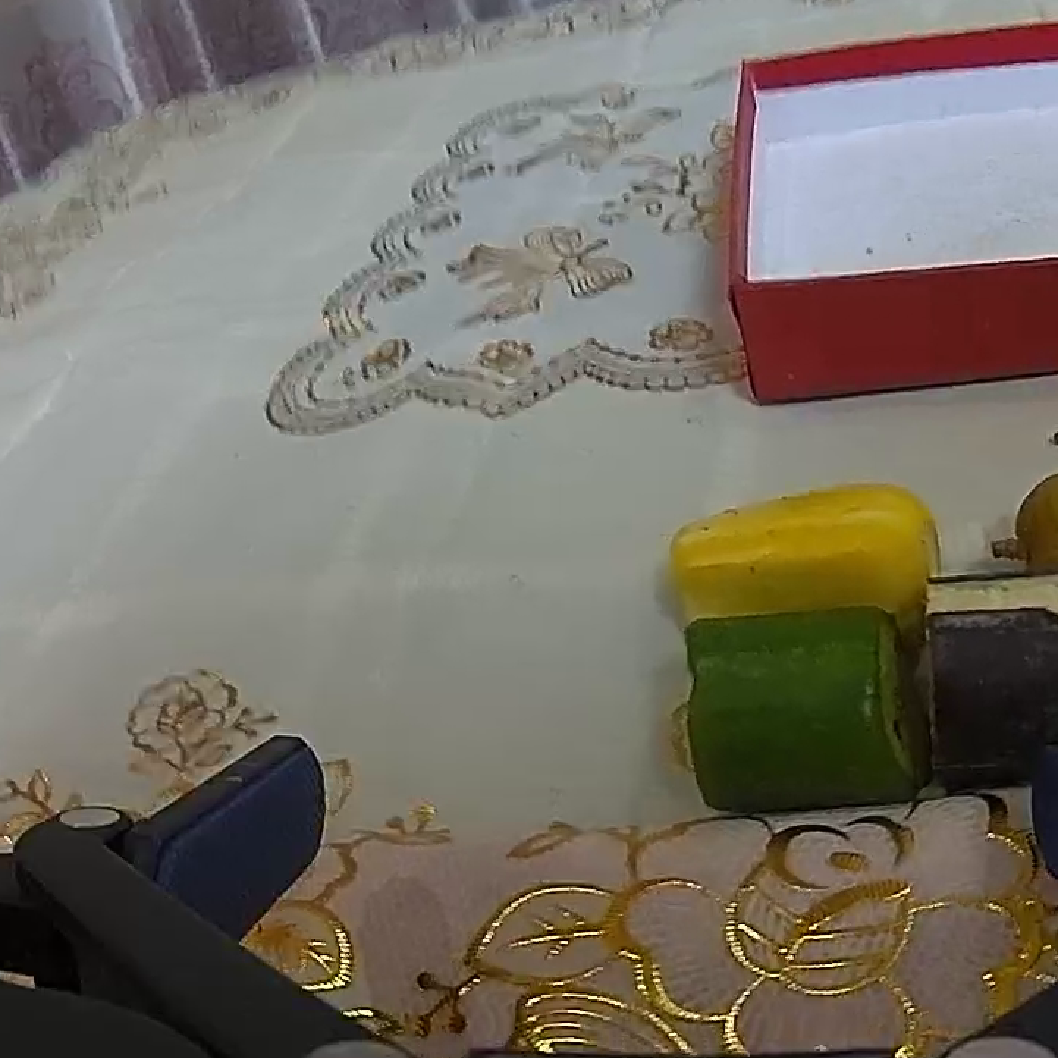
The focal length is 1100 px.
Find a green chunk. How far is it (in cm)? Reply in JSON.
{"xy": [801, 722], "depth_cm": 16.3}
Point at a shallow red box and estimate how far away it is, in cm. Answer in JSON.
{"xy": [1038, 198], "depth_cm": 33.5}
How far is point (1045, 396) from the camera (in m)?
0.257
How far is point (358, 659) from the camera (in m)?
0.226
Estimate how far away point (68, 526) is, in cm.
29.6
